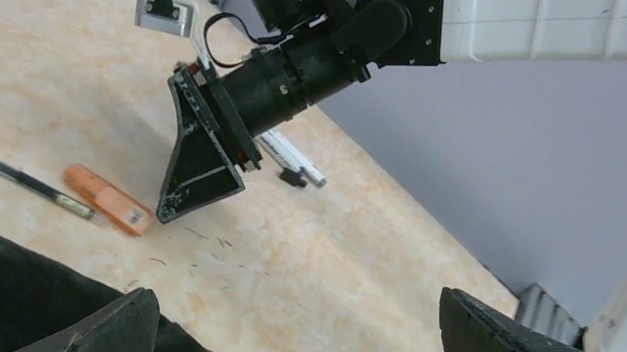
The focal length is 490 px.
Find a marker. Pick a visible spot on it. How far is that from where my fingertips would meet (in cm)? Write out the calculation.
Where the fingertips would meet: at (297, 301), depth ~ 14.9 cm
Marker: at (106, 199), depth ~ 41.7 cm
Ahead = object depth - fingertip depth = 41.7 - 14.9 = 26.8 cm
Right of the fingertips ~ -16.4 cm
Down from the fingertips ~ -5.3 cm
Straight-line distance = sqrt(ahead**2 + right**2 + down**2) = sqrt(26.8**2 + (-16.4)**2 + (-5.3)**2) = 31.9 cm
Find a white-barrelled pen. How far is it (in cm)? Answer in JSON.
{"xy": [294, 161], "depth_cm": 61.3}
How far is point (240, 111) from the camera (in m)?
0.39
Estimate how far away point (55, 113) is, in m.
0.47
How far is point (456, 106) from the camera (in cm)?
73.7
